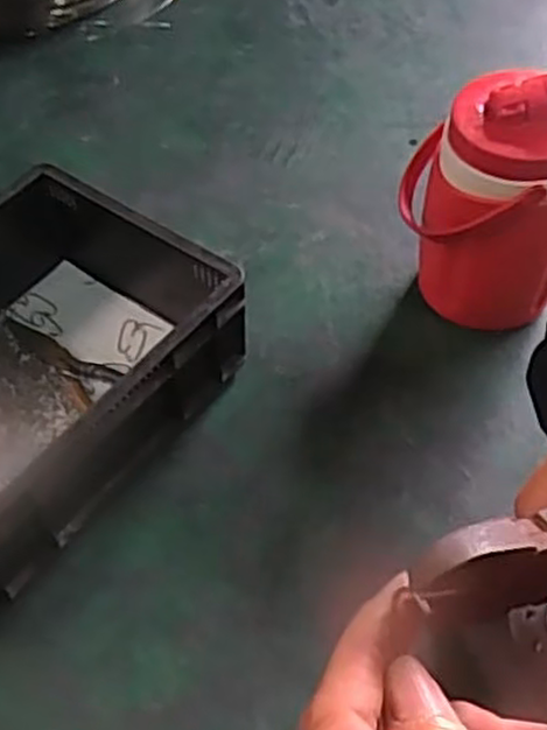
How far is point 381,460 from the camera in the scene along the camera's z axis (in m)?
0.70

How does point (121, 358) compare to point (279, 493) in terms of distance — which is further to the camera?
point (121, 358)

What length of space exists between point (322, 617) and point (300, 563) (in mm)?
44

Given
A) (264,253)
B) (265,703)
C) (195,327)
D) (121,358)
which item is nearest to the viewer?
(265,703)

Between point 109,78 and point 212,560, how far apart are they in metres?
0.65

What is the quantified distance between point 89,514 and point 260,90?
1.935 feet

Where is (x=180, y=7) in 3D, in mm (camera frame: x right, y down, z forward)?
(-123, -470, 1096)

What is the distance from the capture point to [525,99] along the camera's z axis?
2.075 ft

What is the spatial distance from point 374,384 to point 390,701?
56.2 centimetres

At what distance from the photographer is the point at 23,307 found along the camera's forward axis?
2.605ft

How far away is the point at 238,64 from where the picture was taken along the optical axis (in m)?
1.05

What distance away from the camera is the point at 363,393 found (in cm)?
74.3

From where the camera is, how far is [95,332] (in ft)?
2.56

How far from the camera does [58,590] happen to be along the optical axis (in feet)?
2.04

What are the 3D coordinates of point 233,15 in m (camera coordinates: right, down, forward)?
(-0.052, -0.457, 1.095)

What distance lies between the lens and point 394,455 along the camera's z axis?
2.302 ft

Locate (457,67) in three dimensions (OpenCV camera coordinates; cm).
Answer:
(21.8, -35.4, 101.2)

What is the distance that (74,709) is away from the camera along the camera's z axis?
1.904ft

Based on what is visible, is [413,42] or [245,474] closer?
[245,474]

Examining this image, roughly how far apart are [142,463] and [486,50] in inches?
26.53

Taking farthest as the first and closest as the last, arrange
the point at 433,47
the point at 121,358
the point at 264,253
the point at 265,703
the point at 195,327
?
1. the point at 433,47
2. the point at 264,253
3. the point at 121,358
4. the point at 195,327
5. the point at 265,703

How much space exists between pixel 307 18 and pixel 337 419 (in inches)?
24.34

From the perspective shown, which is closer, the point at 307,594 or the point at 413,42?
the point at 307,594
